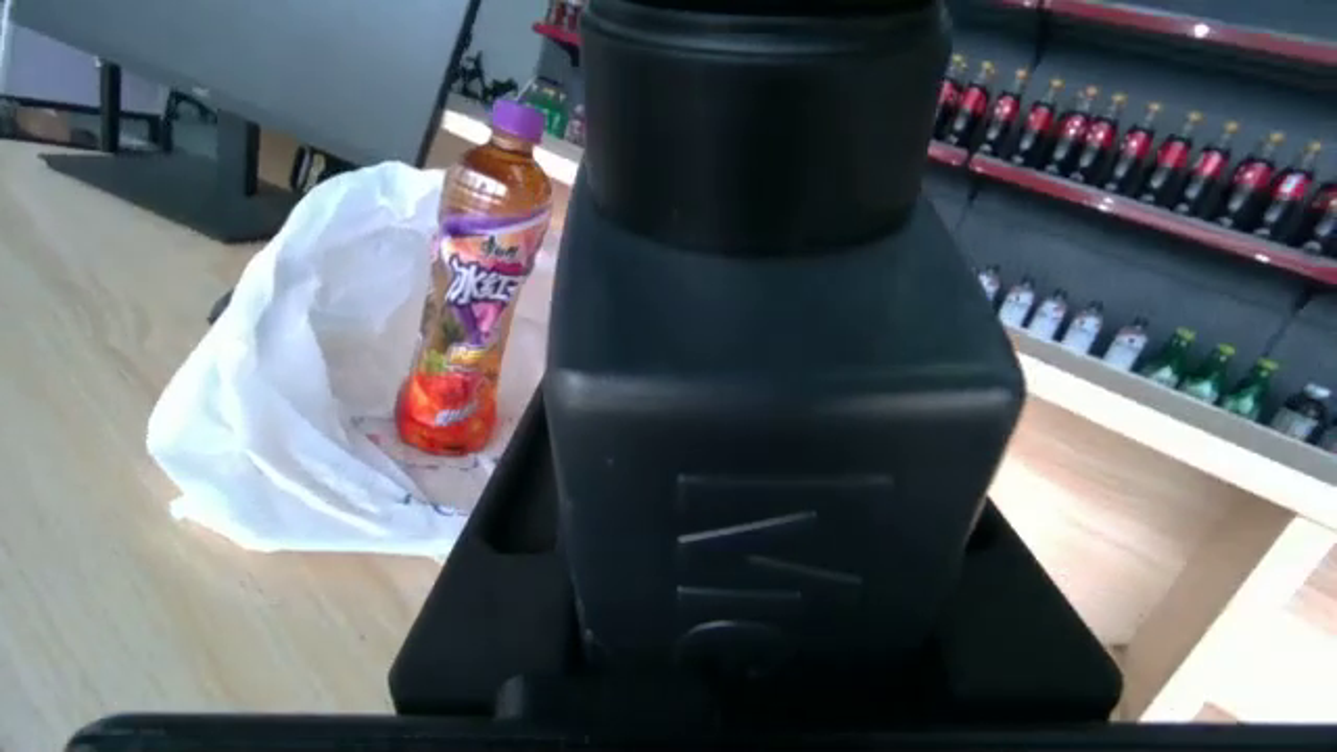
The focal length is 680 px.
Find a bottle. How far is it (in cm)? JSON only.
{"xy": [498, 189], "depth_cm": 37.3}
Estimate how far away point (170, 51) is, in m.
0.699
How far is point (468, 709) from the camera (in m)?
0.065
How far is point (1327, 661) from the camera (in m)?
0.402
